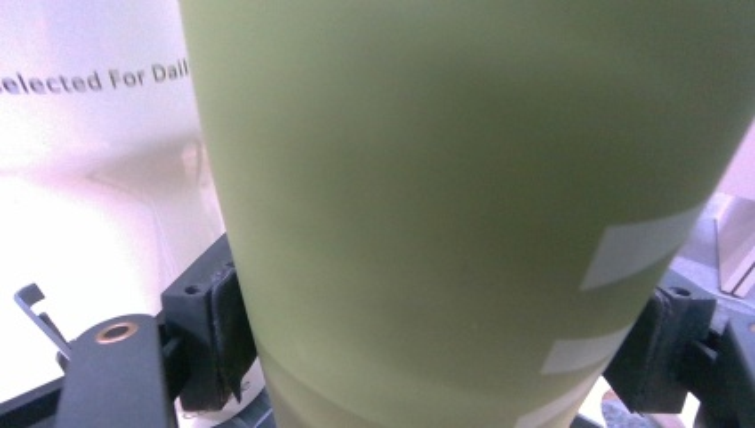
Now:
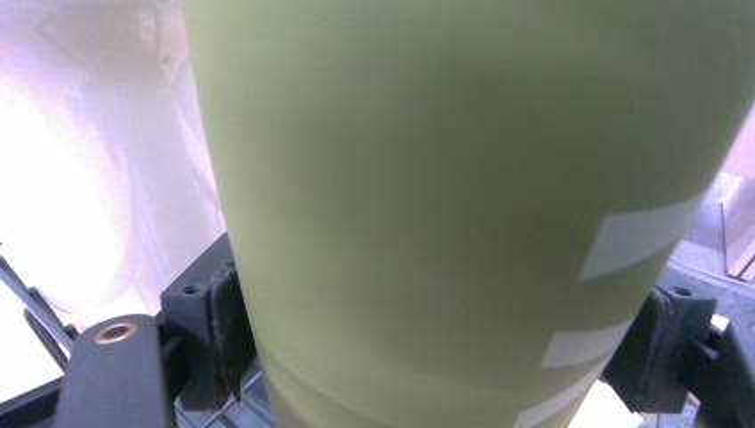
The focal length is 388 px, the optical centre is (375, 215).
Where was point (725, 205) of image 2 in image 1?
[718, 222]
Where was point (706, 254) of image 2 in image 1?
[700, 270]
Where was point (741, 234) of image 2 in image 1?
[734, 250]
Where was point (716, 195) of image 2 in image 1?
[710, 211]
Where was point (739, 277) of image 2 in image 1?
[733, 293]
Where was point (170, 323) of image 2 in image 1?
on the gripper
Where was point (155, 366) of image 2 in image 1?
on the gripper
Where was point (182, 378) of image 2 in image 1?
on the gripper
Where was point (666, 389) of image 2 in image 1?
on the gripper
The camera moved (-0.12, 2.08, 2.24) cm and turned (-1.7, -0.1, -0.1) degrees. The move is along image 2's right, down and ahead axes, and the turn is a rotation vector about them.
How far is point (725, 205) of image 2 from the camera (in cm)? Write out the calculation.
Same point in image 1: (718, 222)
Lens distortion: small
Without the rotation = (718, 222) rotated by (1.7, 0.1, 0.1) degrees = (719, 211)
Disparity in x = 719 - 725 = -6 px, too small to triangulate
Depth ≈ 156.8 cm
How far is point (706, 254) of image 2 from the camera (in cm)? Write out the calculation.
Same point in image 1: (700, 270)
Lens distortion: small
Without the rotation = (700, 270) rotated by (1.7, 0.1, 0.1) degrees = (700, 259)
Disparity in x = 700 - 706 = -6 px, too small to triangulate
Depth ≈ 136.5 cm
